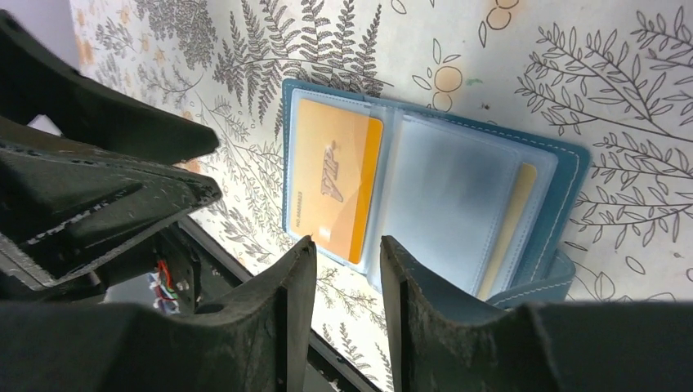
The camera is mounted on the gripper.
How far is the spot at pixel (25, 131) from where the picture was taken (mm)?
137
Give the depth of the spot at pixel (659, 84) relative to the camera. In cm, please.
10.9
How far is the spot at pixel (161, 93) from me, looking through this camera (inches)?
13.1
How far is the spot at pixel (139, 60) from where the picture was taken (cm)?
34.6
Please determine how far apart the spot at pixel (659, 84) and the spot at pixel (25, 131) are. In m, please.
0.225
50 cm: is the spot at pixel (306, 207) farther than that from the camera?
No.
